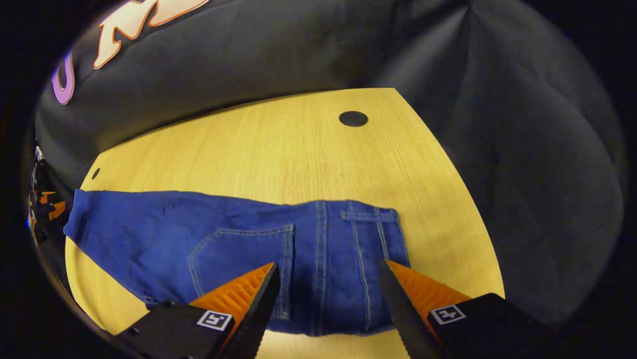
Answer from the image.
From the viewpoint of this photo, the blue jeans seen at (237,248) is twenty centimetres away.
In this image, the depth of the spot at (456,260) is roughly eighteen centimetres.
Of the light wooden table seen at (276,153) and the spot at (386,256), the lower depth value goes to the spot at (386,256).
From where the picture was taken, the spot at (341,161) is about twenty-nine centimetres away.
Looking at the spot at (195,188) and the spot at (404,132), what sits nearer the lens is the spot at (195,188).
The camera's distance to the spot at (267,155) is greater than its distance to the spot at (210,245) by twelve centimetres.
